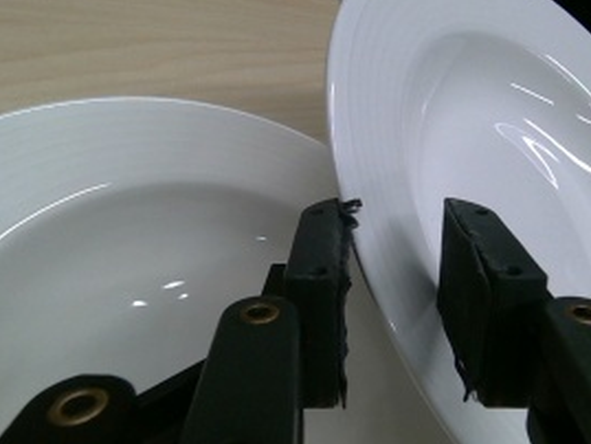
Prompt: Please report the distance between the lens and the big plate @ (506, 141).
A) 63.1 cm B) 18.2 cm C) 33.9 cm
Response: B

Prompt: Where along the depth axis is the small plate @ (53, 218), counting from the camera?
A) 14.6 cm B) 10.2 cm
Response: A

Prompt: What is the distance between the camera and point (405, 23)?
A) 6.9 cm B) 14.6 cm
Response: B

Prompt: How far into the scene is point (247, 335), counting from the camera?
A) 4.7 cm B) 6.7 cm C) 9.5 cm D) 13.6 cm
Response: B

Prompt: checking depth order, point (40, 71) or point (139, 247) nearer the camera?
A) point (40, 71) B) point (139, 247)
Response: B

Prompt: How much more remote from the camera is point (576, 267) than point (420, 297)?
A) 8.3 cm B) 13.2 cm
Response: A

